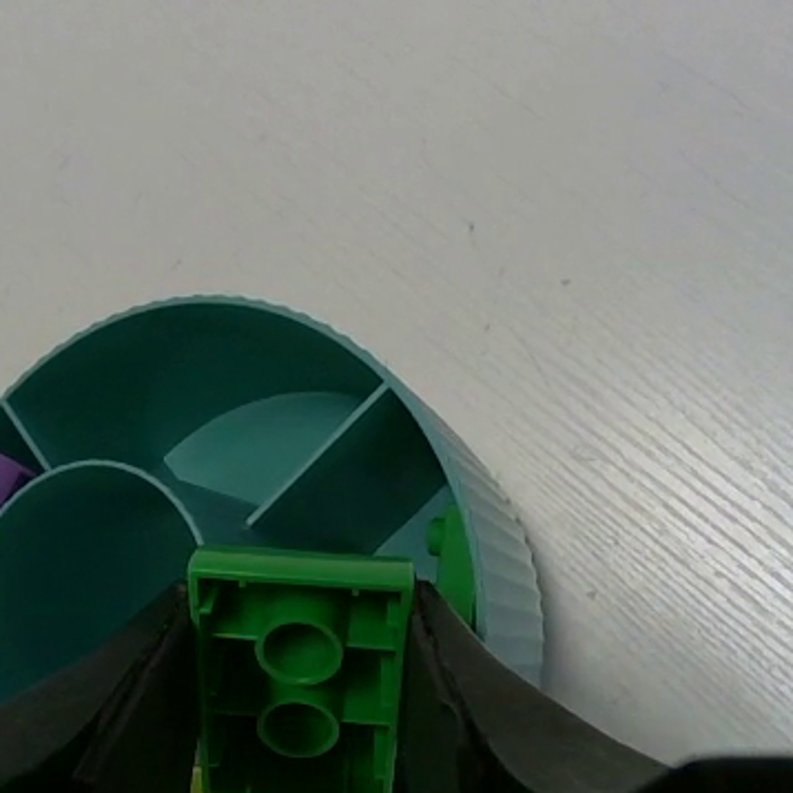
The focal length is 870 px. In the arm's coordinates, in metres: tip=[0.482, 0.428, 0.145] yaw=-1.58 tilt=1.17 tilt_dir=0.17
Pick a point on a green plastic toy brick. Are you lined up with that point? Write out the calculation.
Green plastic toy brick: pixel (300, 630)
Where the gripper would land, going straight down: (305, 601)
Gap right in the picture ~ 0.005 m
Gap up in the picture ~ -0.007 m
Picture right, in the arm's axes = (cos(yaw), sin(yaw)) = (cos(-1.58), sin(-1.58)) = (-0.009, -1.000)
Picture up, in the arm's axes = (-sin(yaw), cos(yaw)) = (1.000, -0.009)
Move = gap right * picture right + gap up * picture up = 0.005 * (-0.009, -1.000) + (-0.007) * (1.000, -0.009) = (-0.007, -0.005) m
New position = tip + move = (0.482, 0.428) + (-0.007, -0.005) = (0.475, 0.423) m
Distance to move = sqrt((-0.007)**2 + (-0.005)**2) = 0.009 m
Lined up (within 0.02 m)? 0.009 < 0.02, so yes
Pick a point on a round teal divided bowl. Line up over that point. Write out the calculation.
Round teal divided bowl: pixel (200, 419)
Where the gripper would land, going straight down: (305, 601)
Gap right in the picture ~ -0.074 m
Gap up in the picture ~ 0.068 m
Picture right, in the arm's axes = (cos(yaw), sin(yaw)) = (cos(-1.58), sin(-1.58)) = (-0.009, -1.000)
Picture up, in the arm's axes = (-sin(yaw), cos(yaw)) = (1.000, -0.009)
Move = gap right * picture right + gap up * picture up = -0.074 * (-0.009, -1.000) + 0.068 * (1.000, -0.009) = (0.069, 0.073) m
New position = tip + move = (0.482, 0.428) + (0.069, 0.073) = (0.551, 0.501) m
Distance to move = sqrt(0.069**2 + 0.073**2) = 0.100 m
Lined up already (within 0.02 m)? 0.100 >= 0.02, so no
